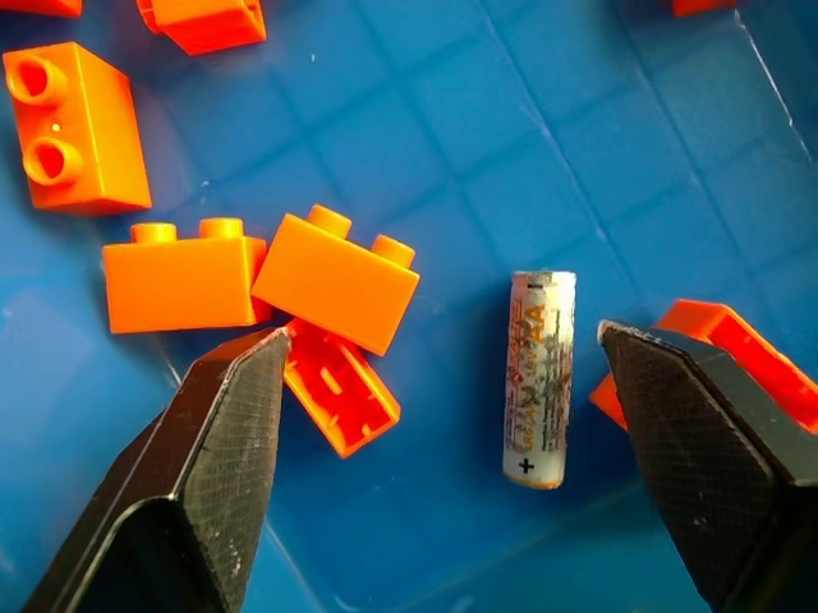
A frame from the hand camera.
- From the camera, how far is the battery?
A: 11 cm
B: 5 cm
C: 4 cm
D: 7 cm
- A
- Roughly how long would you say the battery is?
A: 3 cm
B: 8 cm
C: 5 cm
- C
